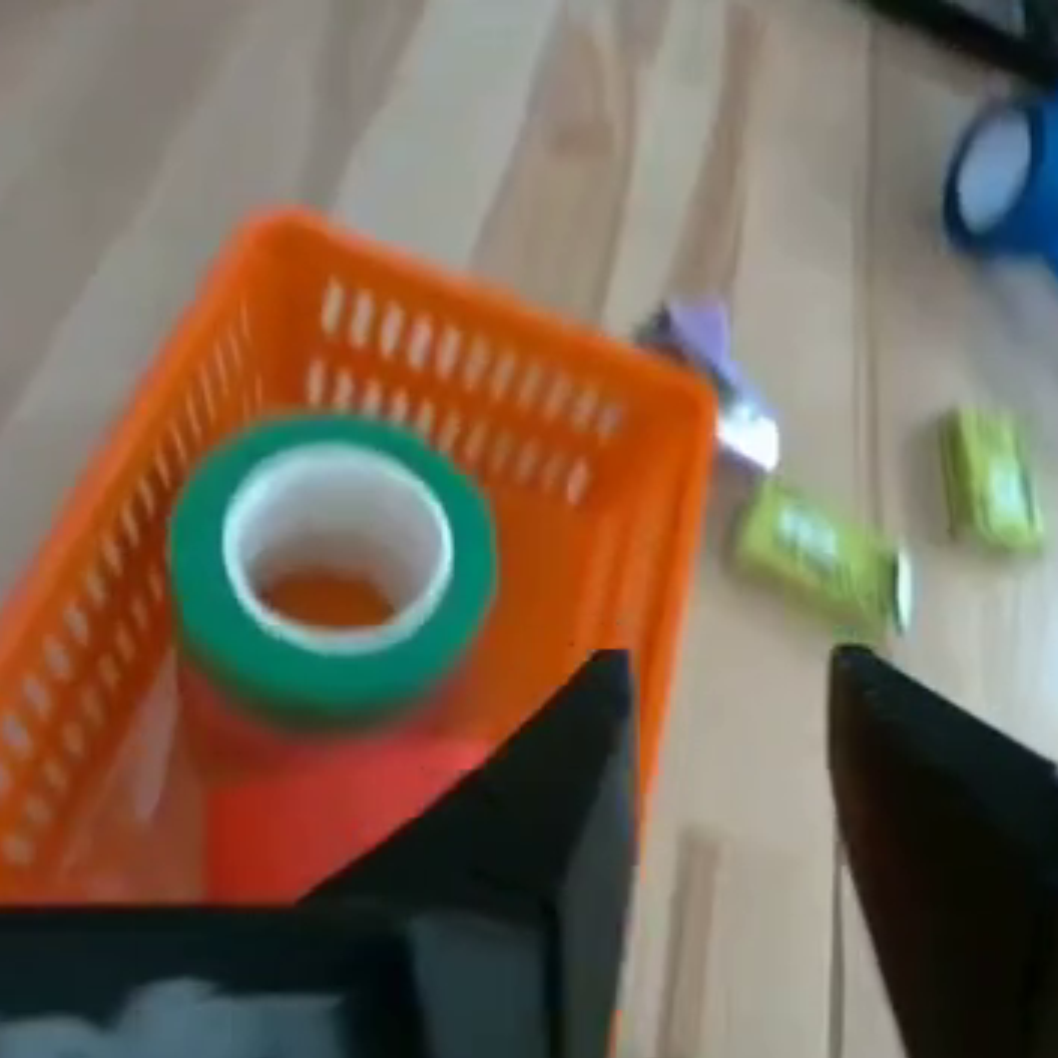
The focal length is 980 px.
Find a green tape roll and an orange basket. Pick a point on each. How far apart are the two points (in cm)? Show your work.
Green tape roll: pixel (326, 494), depth: about 19.6 cm
Orange basket: pixel (40, 810), depth: about 17.7 cm
Offset in the image plane: about 7.4 cm
Depth offset = 19.6 - 17.7 = 1.9 cm
Straight-line distance = sqrt(offset in the image plane^2 + depth offset^2) = sqrt(7.4^2 + 1.9^2) = 7.6 cm
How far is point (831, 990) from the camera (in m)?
0.236
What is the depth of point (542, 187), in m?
0.327
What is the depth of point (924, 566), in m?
0.312
